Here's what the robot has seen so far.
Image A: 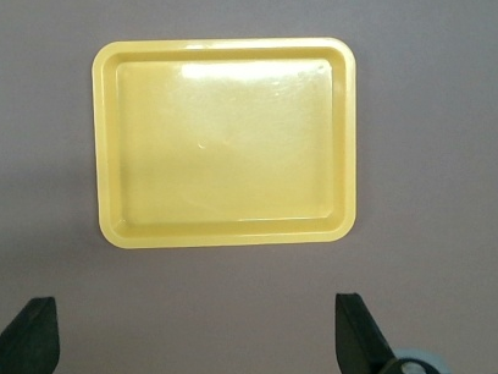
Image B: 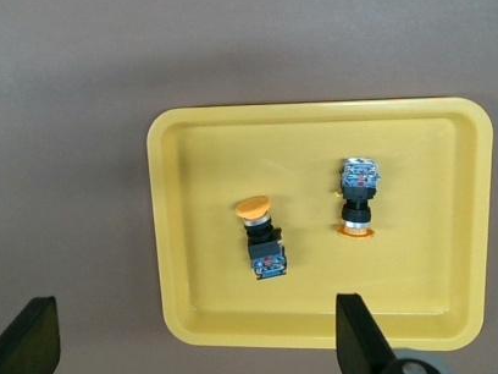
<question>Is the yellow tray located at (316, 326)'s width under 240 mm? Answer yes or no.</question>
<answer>No.</answer>
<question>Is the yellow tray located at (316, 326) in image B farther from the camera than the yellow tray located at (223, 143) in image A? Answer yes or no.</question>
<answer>No.</answer>
